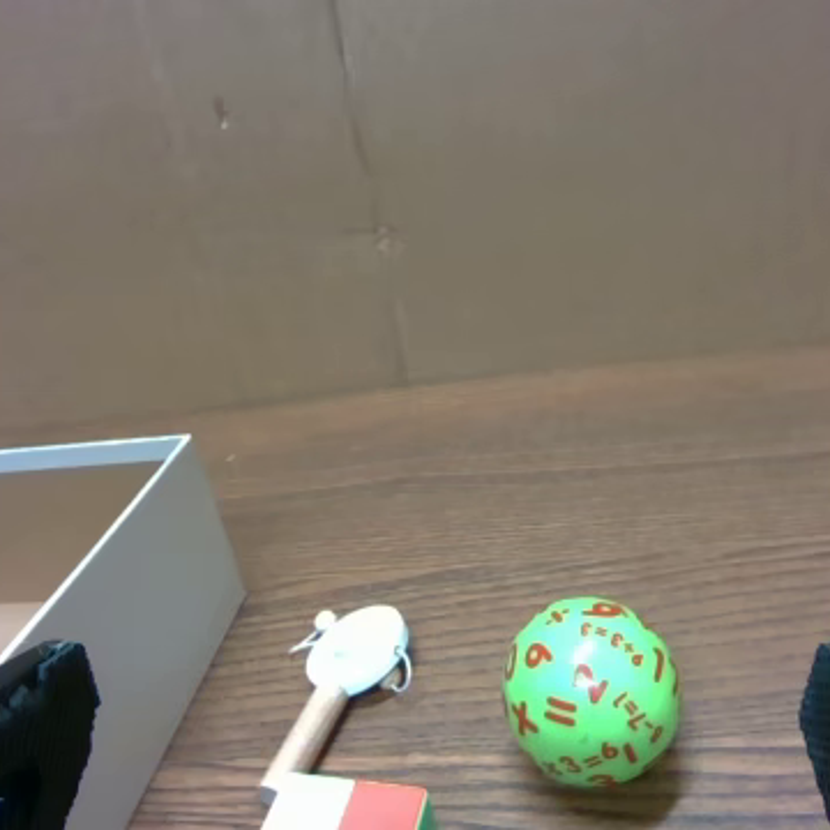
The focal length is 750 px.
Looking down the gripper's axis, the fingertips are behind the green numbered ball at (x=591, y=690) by 12 cm.
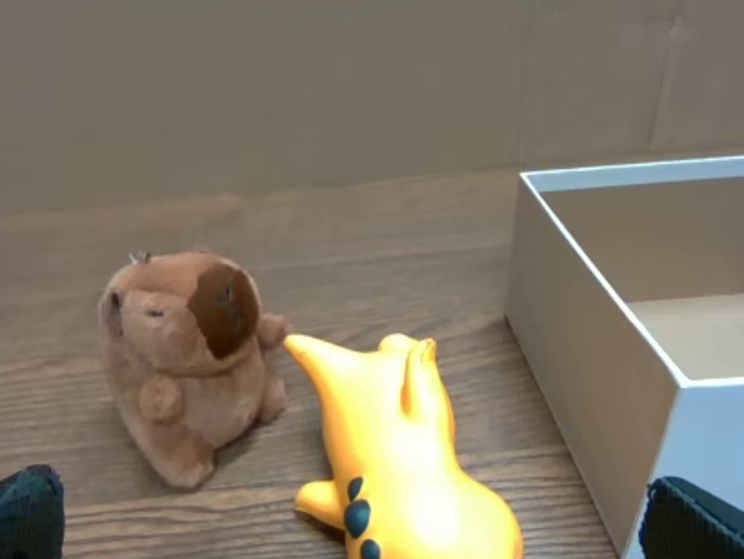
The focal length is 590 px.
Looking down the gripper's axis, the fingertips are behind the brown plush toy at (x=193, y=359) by 15 cm.
